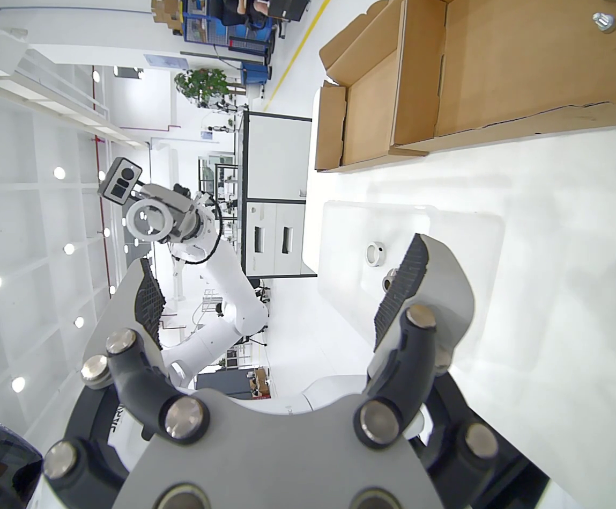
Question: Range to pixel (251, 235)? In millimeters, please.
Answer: Its depth is about 1118mm.

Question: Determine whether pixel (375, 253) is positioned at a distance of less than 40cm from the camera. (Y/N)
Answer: N

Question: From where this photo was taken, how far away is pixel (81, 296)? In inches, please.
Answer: I'd estimate 185.2in.

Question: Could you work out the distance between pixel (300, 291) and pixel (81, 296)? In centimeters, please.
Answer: It's about 466.2cm.

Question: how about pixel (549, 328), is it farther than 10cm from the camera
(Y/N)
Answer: Y

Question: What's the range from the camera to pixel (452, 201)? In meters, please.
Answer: Depth: 0.356m.

